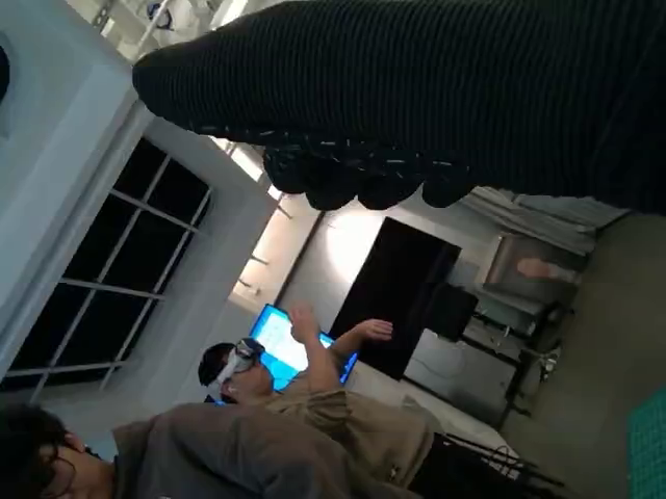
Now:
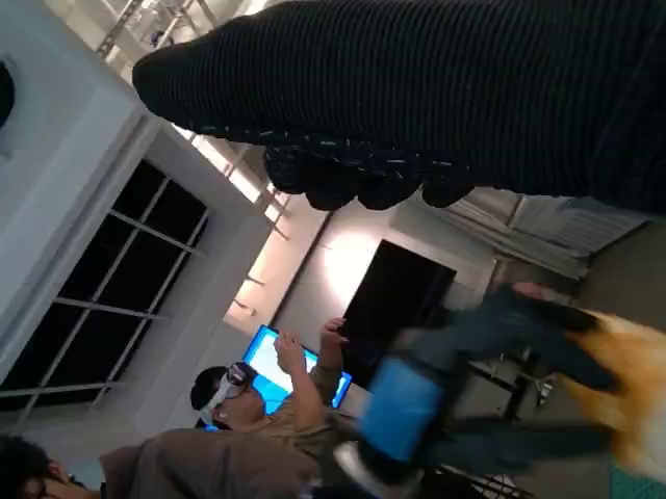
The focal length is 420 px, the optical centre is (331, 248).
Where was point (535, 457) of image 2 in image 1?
moved
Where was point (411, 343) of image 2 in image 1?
moved
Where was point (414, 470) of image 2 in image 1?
moved
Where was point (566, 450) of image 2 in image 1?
moved
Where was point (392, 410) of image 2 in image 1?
moved
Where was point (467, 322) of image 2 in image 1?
moved
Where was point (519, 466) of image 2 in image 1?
moved
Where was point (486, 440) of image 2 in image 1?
moved
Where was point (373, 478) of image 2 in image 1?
moved
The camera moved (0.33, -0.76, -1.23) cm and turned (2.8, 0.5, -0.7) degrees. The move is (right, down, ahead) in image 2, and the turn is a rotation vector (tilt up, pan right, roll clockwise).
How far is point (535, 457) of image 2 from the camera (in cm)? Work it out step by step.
In image 1: it moved, so can't triangulate
Estimated depth ~ 20.2 cm
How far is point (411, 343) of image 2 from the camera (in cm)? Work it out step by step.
In image 1: it moved, so can't triangulate
Estimated depth ~ 23.4 cm
